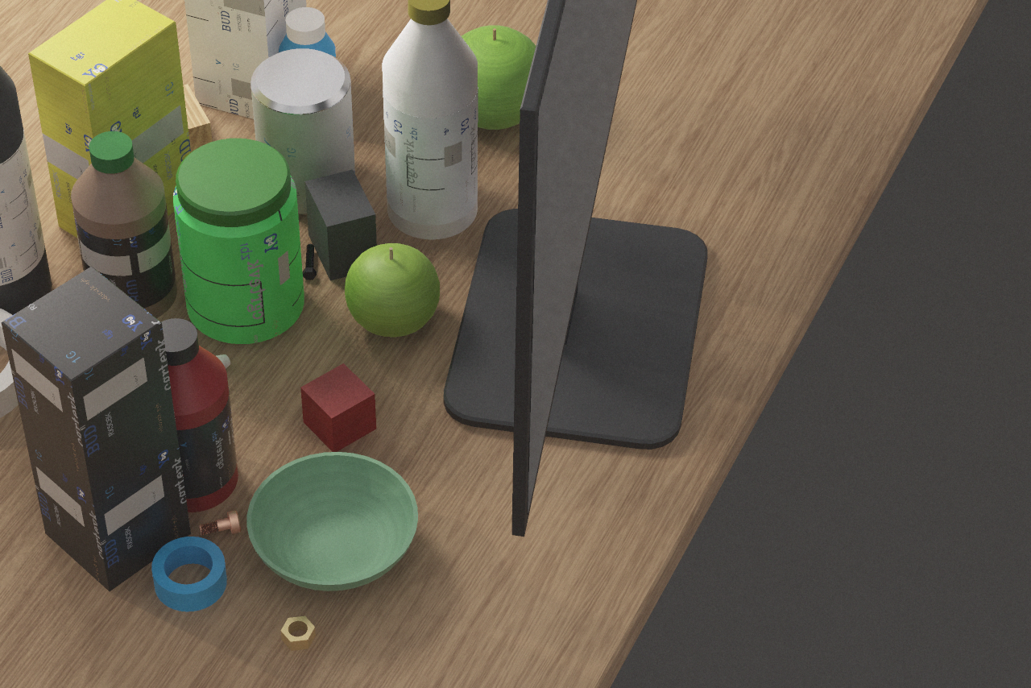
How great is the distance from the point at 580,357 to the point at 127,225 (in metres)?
0.335

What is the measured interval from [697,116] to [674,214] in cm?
11.7

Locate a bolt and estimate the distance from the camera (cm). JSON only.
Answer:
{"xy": [309, 263], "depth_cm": 176.0}

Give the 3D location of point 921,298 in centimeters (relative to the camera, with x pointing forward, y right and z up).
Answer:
(304.6, 52.5, 5.9)

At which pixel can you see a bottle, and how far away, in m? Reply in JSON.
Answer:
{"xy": [431, 125], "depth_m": 1.707}

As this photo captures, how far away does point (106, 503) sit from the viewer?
4.924ft

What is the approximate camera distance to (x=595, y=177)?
5.389 feet

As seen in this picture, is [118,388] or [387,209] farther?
[387,209]

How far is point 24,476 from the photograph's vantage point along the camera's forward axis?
1625 millimetres

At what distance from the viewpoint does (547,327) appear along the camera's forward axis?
142.6cm

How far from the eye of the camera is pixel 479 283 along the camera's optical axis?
174.5 centimetres

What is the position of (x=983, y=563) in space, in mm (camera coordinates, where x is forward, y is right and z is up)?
(2749, 545, -256)

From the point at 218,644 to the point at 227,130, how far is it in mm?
503

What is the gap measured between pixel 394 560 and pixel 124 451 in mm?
190

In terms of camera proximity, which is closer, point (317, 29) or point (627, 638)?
point (627, 638)

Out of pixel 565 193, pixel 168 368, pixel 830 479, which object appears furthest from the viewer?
pixel 830 479

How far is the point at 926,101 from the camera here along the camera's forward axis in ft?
6.314

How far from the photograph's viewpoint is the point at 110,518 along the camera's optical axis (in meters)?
1.513

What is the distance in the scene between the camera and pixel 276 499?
5.217 ft
